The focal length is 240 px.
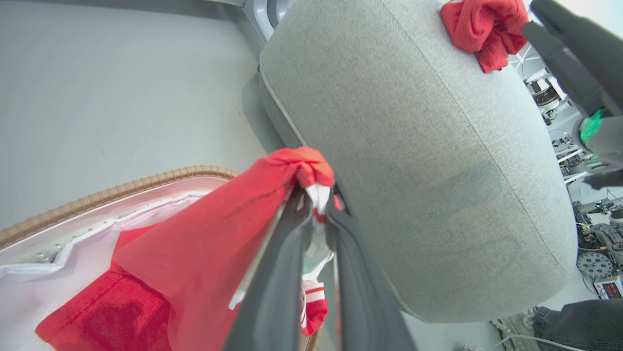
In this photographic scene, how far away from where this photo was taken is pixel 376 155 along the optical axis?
0.318m

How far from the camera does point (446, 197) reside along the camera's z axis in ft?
0.932

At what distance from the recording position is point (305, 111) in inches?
14.68

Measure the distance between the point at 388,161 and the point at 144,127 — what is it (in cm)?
37.7

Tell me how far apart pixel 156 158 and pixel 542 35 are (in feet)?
1.526

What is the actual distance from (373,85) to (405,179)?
12.6cm

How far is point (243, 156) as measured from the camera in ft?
1.497

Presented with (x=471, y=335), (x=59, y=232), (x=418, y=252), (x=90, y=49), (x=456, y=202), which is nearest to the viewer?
(x=59, y=232)

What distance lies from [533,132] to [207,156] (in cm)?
50.2

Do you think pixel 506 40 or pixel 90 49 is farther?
pixel 90 49

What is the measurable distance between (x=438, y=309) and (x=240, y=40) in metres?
0.696

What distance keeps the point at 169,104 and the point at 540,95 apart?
2.834 metres

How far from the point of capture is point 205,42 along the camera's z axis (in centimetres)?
52.5

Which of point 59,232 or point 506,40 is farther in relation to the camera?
point 506,40

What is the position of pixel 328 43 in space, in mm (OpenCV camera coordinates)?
(23, -167, 319)

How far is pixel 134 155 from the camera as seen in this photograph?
0.348m

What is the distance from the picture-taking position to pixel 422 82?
280 mm

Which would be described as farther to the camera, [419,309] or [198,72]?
[198,72]

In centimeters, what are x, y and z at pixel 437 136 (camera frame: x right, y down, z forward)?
(14.8, -3.5, 27.8)

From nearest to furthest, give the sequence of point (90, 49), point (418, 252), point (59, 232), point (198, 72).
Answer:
point (59, 232), point (418, 252), point (90, 49), point (198, 72)

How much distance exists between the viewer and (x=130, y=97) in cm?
37.9

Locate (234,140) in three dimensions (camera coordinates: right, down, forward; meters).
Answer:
(-0.150, -0.052, 0.461)
